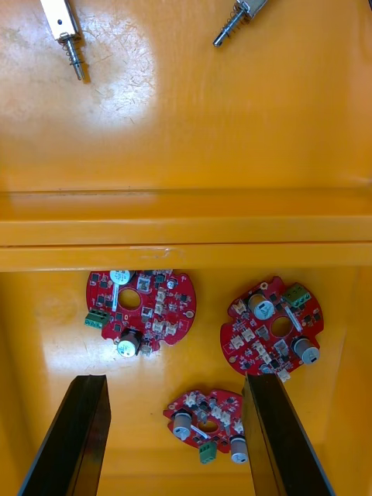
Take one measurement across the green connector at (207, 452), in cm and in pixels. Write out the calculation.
Actual size: about 1.6 cm
Opposite edges: (199, 452), (215, 452)
Size in pixels = 215 - 199 = 16 px
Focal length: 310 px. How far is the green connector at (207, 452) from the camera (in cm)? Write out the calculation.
Distance = focal length * actual size / size in pixels = 310 * 1.6 / 16 = 31.0 cm
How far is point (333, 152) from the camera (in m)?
0.218
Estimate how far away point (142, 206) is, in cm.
19.0
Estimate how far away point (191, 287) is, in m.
0.237
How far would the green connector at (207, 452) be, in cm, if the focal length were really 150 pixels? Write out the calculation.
Distance = focal length * actual size / size in pixels = 150 * 1.6 / 16 = 15.0 cm
